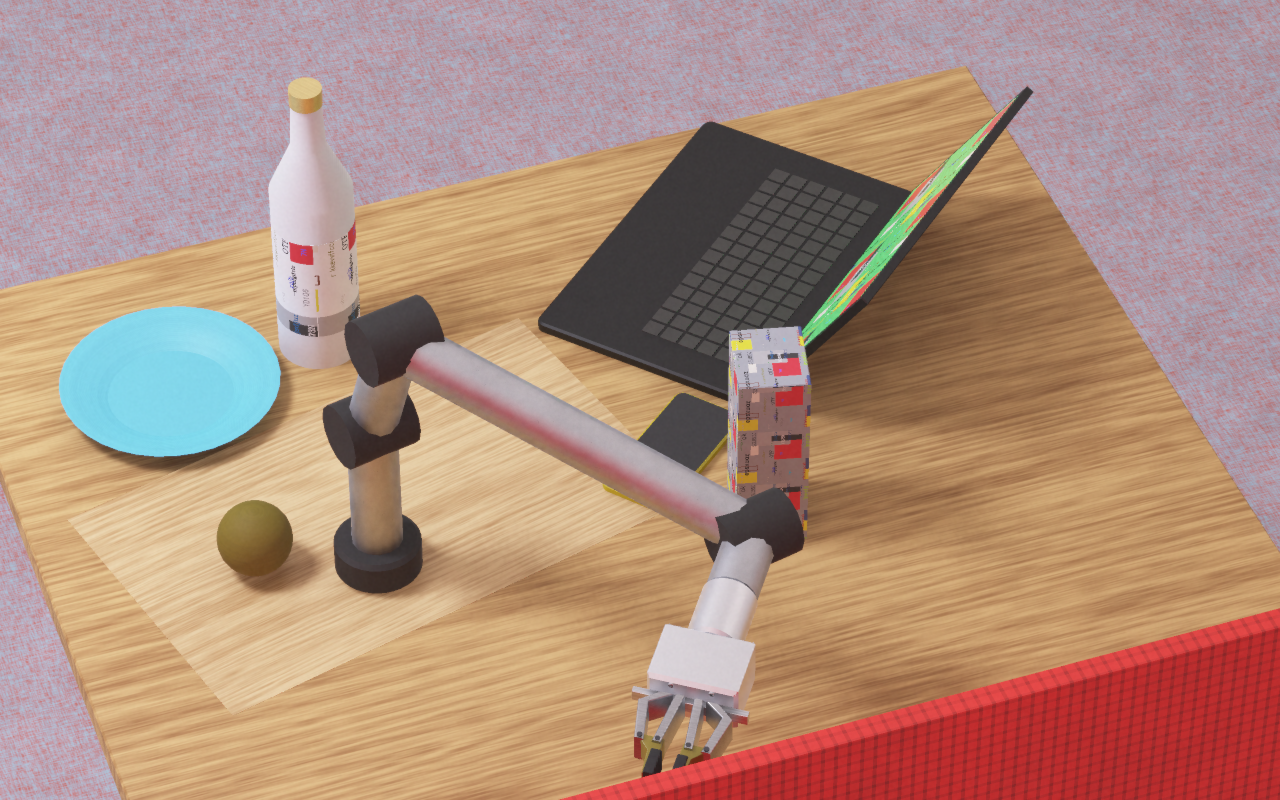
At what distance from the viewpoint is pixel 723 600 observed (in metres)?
4.063

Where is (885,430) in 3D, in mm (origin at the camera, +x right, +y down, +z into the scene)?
(222, 28, 4487)

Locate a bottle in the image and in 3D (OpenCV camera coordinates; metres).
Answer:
(313, 239), at (-0.292, -0.144, 4.441)

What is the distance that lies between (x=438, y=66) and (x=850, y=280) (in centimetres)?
178.1

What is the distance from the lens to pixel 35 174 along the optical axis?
19.961ft

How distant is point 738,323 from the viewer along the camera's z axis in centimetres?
457.5

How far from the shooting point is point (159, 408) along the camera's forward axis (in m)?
4.503

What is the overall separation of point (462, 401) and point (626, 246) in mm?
577

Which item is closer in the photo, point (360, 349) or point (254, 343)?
point (360, 349)

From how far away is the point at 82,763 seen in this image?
17.600ft

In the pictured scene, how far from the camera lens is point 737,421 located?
14.056 feet

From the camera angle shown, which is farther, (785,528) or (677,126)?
(677,126)

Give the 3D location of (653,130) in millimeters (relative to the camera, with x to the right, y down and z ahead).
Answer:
(17, -334, 6144)

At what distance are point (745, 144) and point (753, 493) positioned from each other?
535 millimetres

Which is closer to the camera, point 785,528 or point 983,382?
point 785,528

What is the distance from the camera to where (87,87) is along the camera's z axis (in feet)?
20.364

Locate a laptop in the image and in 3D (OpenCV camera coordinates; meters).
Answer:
[748,252], at (0.102, -0.138, 4.646)

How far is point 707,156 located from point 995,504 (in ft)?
1.738

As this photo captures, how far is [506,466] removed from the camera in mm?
4452
